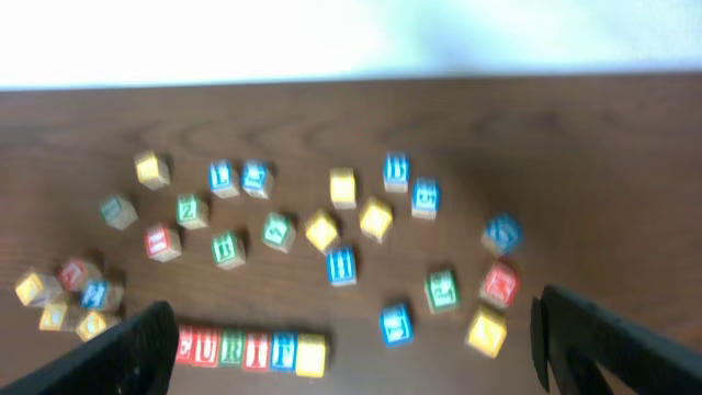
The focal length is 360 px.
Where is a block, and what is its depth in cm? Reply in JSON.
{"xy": [117, 212], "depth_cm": 48.3}
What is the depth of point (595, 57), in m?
0.48
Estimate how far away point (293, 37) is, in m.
0.49
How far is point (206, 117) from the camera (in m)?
0.56
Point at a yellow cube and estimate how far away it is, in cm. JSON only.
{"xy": [486, 336], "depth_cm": 36.4}
